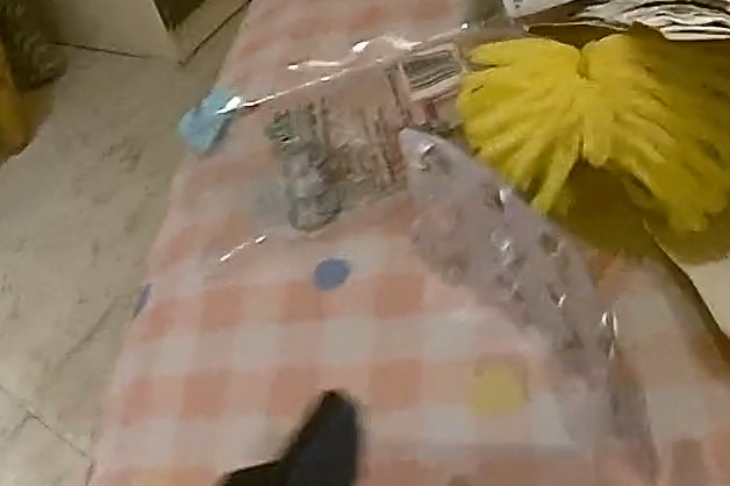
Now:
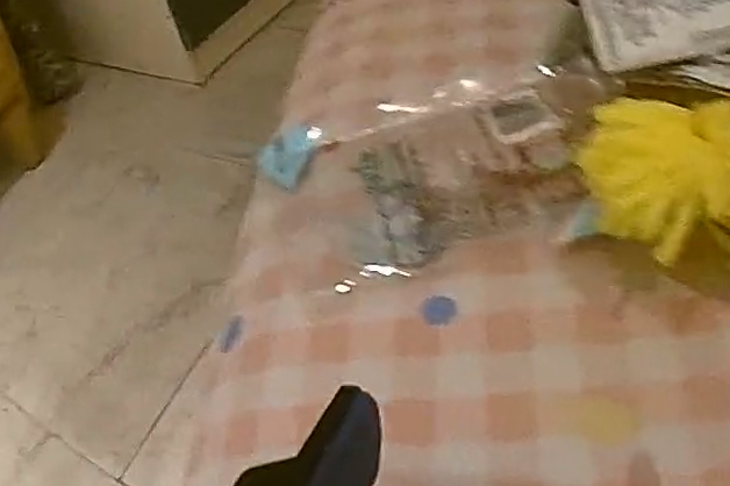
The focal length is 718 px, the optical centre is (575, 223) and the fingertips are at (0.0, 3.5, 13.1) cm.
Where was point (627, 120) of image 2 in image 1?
[501, 58]
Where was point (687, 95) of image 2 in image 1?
[577, 33]
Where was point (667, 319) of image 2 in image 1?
[566, 280]
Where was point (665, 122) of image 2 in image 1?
[544, 60]
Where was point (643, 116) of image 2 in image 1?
[520, 54]
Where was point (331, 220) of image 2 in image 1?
[239, 183]
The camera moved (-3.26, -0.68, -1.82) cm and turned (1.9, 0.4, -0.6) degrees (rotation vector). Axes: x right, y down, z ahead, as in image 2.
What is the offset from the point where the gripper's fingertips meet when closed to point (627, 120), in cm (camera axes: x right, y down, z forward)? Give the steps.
Same point in image 1: (501, 58)
Lens distortion: small
With the camera's turn undone = (501, 58) rotated by (-1.9, -0.4, 0.6) degrees = (498, 82)
Parallax in x = 498 - 627 = -129 px
Pixels from centre = 498 - 575 = -77 px
Depth = (focal length * move right - pixels from centre * move ahead) / parallax = (718 * (-3.26) - (-77) * (-1.82)) / (-129) = (-2340.68 - 140.14) / (-129) = -2480.82 / (-129) = 19.2 cm
Right of the camera = (x - centre x) * depth / focal length = (627 - 575) * 19.2 / 718 = 1.4 cm
Down from the camera = (y - centre y) * depth / focal length = (120 - 223) * 19.2 / 718 = -2.8 cm
From the fingertips = (right, down, depth) - fingertips = (1.4, -2.8, 19.2) - (0.0, 3.5, 13.1) = (1.4, -6.3, 6.1) cm
Between the fingers? no
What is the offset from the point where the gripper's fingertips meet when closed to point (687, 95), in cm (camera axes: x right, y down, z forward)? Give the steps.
Same point in image 1: (577, 33)
Lens distortion: small
With the camera's turn undone = (577, 33) rotated by (-1.9, -0.4, 0.6) degrees = (574, 58)
Parallax in x = 574 - 687 = -113 px
Pixels from centre = 574 - 575 = -1 px
Depth = (focal length * move right - pixels from centre * move ahead) / parallax = (718 * (-3.26) - (-1) * (-1.82)) / (-113) = (-2340.68 - 1.82) / (-113) = -2342.5 / (-113) = 20.7 cm
Right of the camera = (x - centre x) * depth / focal length = (687 - 575) * 20.7 / 718 = 3.2 cm
Down from the camera = (y - centre y) * depth / focal length = (95 - 223) * 20.7 / 718 = -3.7 cm
From the fingertips = (right, down, depth) - fingertips = (3.2, -3.7, 20.7) - (0.0, 3.5, 13.1) = (3.2, -7.2, 7.6) cm
Between the fingers? no
